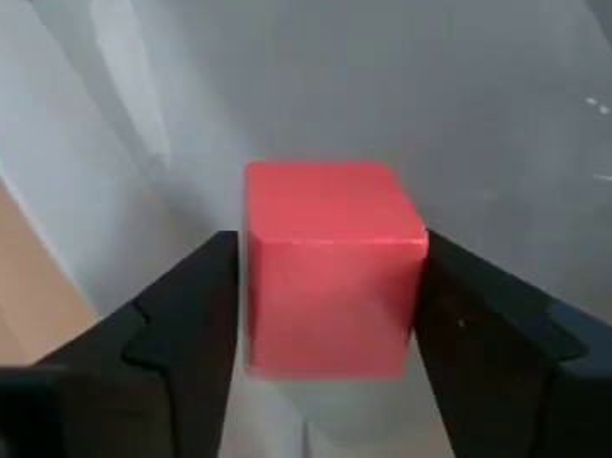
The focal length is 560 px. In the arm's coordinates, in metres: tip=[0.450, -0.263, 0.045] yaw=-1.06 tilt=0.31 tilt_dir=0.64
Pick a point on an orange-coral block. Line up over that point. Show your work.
Orange-coral block: pixel (334, 267)
Going straight down, the gripper lands at: (329, 252)
Error right in the picture ≈ 0.000 m
Error up in the picture ≈ 0.001 m
Picture right, in the arm's axes = (cos(yaw), sin(yaw)) = (cos(-1.06), sin(-1.06)) = (0.489, -0.872)
Picture up, in the arm's axes = (-sin(yaw), cos(yaw)) = (0.872, 0.489)
Move = error right · picture right + error up · picture up = 0.000 · (0.489, -0.872) + 0.001 · (0.872, 0.489) = (0.001, 0.000) m
Target = tip + move = (0.450, -0.263) + (0.001, 0.000) = (0.451, -0.263) m
Length of the move = √(0.001² + 0.000²) = 0.001 m
Lined up to begin with (within 0.02 m)? 0.001 < 0.02, so yes
